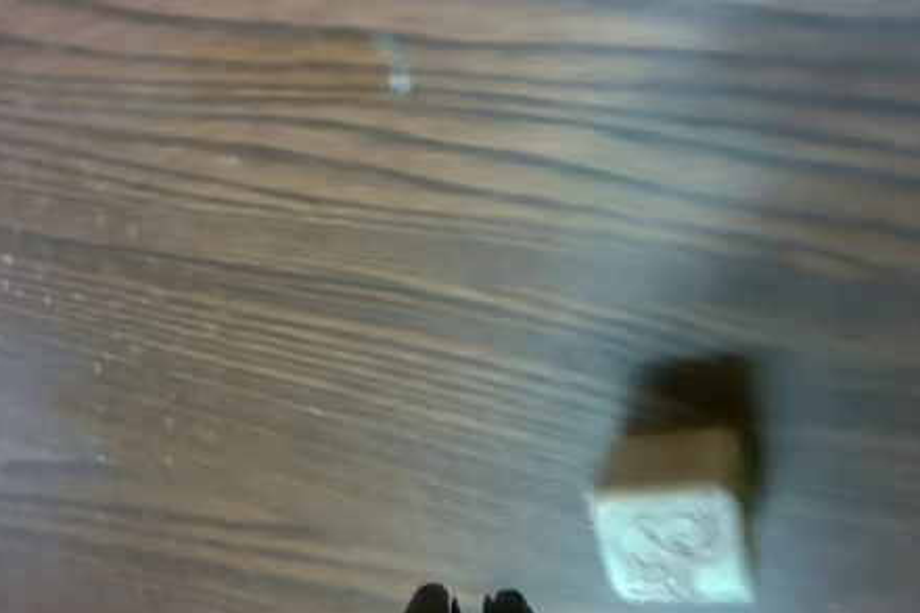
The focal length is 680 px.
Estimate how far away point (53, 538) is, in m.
0.303
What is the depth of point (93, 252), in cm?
22.2
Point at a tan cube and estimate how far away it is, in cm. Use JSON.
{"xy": [668, 515], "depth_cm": 14.5}
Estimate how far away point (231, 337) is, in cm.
21.4
